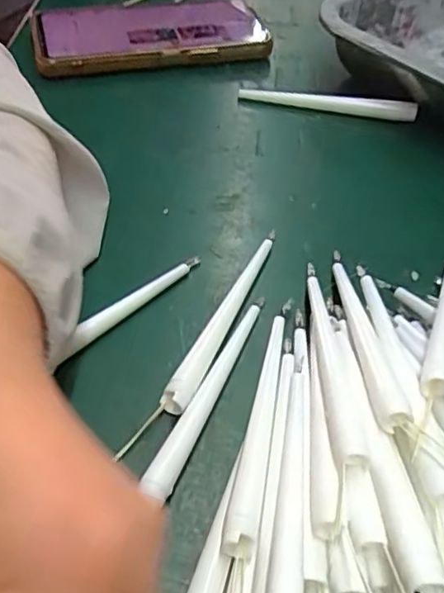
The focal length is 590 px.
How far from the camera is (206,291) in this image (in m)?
0.289

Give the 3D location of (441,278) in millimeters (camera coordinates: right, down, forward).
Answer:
(105, -7, 298)

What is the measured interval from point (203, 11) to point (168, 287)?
11.13 inches

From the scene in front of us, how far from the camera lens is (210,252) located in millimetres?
308

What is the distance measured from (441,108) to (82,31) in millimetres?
246

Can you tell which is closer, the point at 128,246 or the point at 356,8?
the point at 128,246

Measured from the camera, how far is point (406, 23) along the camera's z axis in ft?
1.588

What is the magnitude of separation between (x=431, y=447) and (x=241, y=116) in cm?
26.9

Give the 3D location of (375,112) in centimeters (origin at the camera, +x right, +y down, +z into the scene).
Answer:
(9.8, -11.7, 40.6)

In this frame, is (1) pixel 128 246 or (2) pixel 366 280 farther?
(1) pixel 128 246

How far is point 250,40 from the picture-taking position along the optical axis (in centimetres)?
44.9

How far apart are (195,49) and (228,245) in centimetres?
19.1

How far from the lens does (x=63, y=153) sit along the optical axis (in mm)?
272

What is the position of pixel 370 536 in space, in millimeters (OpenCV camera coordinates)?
(46, 74, 179)

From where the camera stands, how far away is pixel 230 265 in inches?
11.87

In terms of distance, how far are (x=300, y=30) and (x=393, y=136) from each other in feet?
0.439

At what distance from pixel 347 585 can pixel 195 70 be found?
1.187 ft

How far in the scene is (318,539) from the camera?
18.5 centimetres

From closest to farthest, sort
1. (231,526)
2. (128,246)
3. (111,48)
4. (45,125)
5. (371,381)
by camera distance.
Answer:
(231,526) → (371,381) → (45,125) → (128,246) → (111,48)

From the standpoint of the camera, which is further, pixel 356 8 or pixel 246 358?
pixel 356 8

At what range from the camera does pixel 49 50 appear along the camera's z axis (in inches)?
16.38

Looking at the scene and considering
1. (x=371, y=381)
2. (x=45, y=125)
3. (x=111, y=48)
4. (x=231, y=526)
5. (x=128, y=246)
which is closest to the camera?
(x=231, y=526)

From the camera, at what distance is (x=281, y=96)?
409 millimetres
